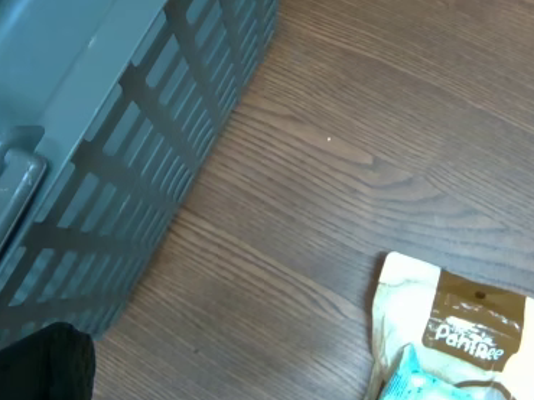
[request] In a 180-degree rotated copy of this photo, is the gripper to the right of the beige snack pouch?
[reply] yes
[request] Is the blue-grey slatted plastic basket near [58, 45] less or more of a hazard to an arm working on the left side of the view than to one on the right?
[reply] more
